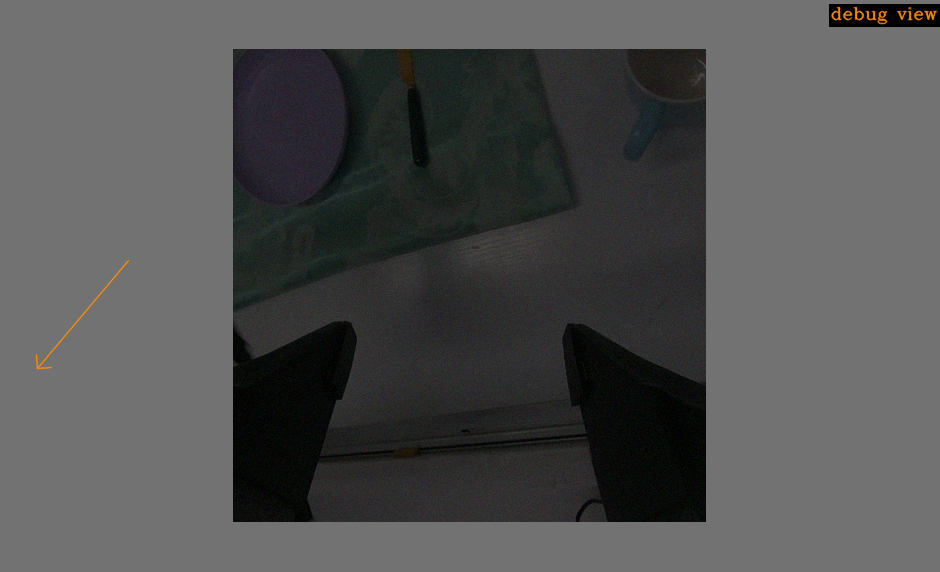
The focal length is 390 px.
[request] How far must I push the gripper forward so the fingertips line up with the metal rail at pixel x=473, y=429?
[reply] About 7.6 centimetres
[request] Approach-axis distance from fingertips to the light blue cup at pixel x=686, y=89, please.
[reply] About 25.4 centimetres
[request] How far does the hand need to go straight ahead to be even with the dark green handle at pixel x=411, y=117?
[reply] About 32.0 centimetres
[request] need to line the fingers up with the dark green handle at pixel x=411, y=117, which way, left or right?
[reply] Left
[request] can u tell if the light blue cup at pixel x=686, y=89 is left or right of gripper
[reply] Right
